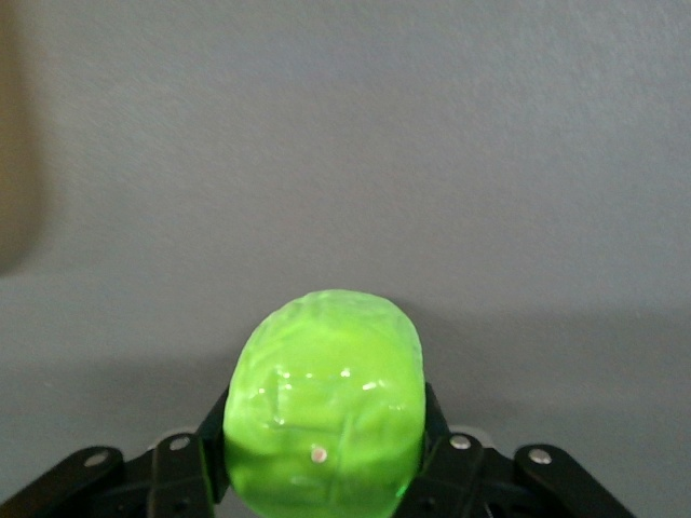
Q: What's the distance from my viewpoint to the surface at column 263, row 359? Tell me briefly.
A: From the lens, the surface at column 263, row 359 is about 4.8 inches away.
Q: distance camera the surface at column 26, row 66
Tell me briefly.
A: From the lens, the surface at column 26, row 66 is about 6.9 inches away.
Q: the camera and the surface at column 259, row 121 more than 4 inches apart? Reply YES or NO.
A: YES
